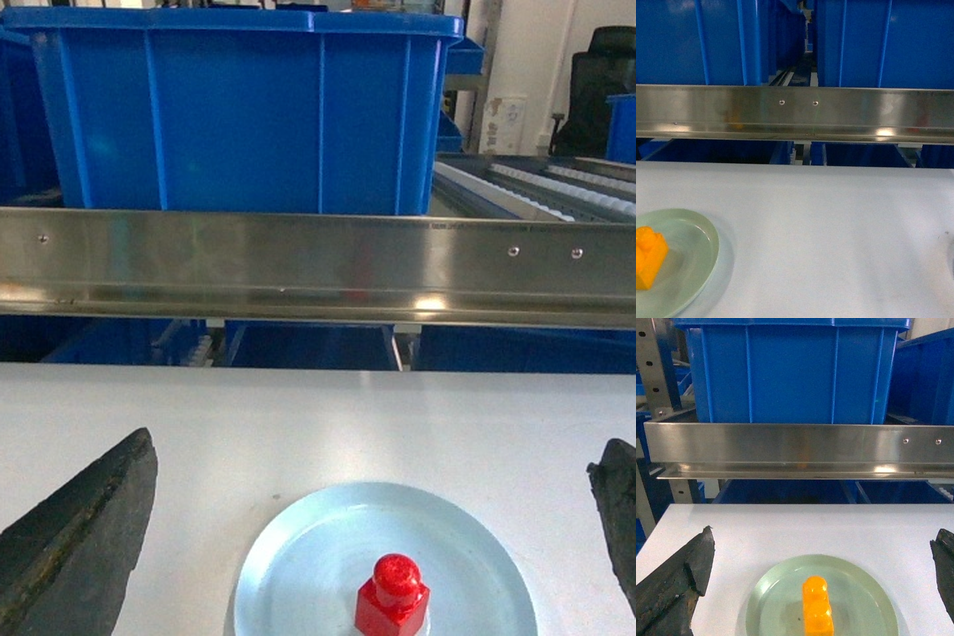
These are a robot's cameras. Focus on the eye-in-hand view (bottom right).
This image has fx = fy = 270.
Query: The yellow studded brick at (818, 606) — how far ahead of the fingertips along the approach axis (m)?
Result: The yellow studded brick at (818, 606) lies ahead of the gripper tips, along the gripper axis, by 0.110 m.
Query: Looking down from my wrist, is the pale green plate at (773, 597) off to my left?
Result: Yep
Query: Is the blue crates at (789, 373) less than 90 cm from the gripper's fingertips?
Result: Yep
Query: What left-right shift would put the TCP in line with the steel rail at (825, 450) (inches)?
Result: For the fingers to line up with the steel rail at (825, 450), the hand should shift 1.6 in to the right.
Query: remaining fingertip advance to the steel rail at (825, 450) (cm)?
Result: Looking down the gripper's axis, the fingertips are behind the steel rail at (825, 450) by 33.8 cm.
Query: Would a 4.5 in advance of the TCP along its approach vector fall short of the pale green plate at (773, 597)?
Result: Yep
